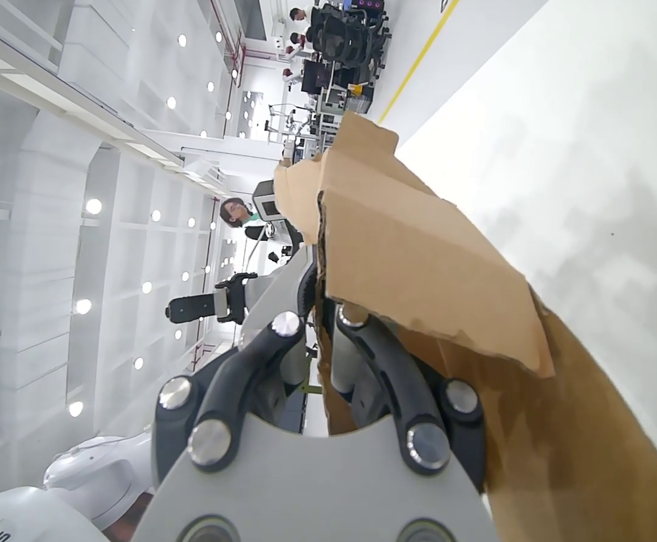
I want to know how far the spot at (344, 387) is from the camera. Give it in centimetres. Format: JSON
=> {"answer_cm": 9.3}
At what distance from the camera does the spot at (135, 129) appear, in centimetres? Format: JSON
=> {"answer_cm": 386.4}
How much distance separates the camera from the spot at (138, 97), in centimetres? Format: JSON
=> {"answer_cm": 416.2}
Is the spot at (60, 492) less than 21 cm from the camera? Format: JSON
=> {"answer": false}
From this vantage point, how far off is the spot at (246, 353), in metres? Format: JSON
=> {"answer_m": 0.078}
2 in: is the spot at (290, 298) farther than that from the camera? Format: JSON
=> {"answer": true}
